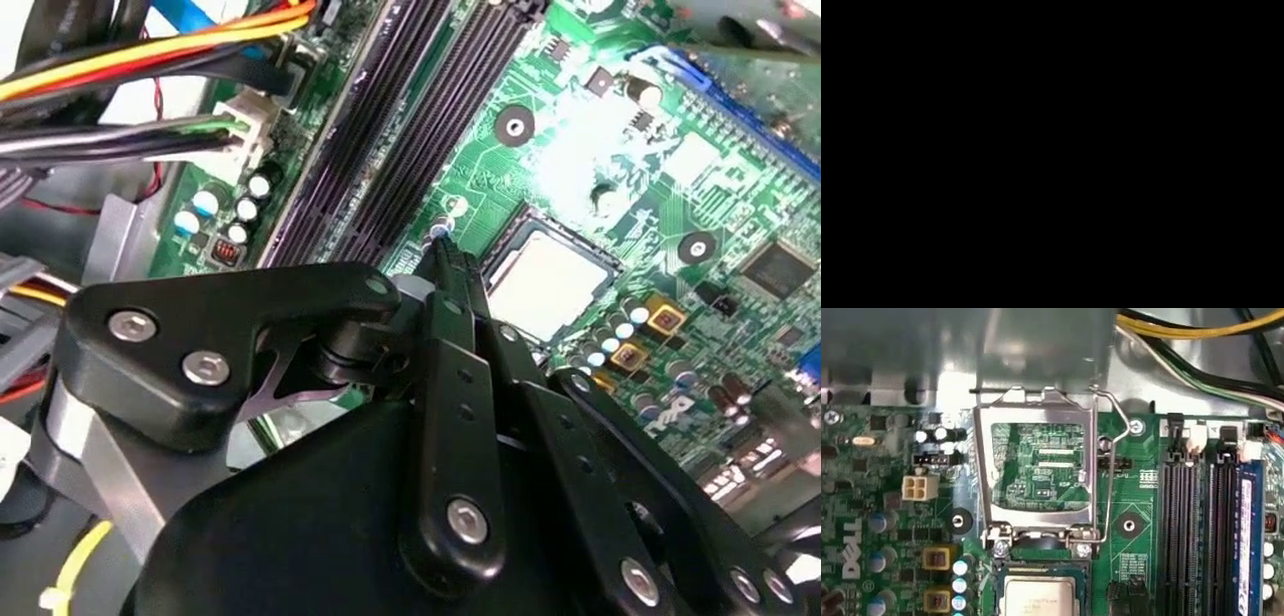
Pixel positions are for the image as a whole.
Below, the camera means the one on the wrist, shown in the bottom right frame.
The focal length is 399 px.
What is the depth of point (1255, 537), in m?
0.148
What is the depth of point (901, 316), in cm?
7.4
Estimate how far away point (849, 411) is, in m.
0.173
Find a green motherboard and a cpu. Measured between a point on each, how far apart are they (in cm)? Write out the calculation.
Green motherboard: pixel (874, 529), depth ≈ 16.5 cm
Cpu: pixel (1039, 608), depth ≈ 16.8 cm
Gap across the image ≈ 7.7 cm
Depth gap = 16.8 - 16.5 = 0.3 cm
Distance = sqrt(gap across the image^2 + depth gap^2) = sqrt(7.7^2 + 0.3^2) = 7.7 cm
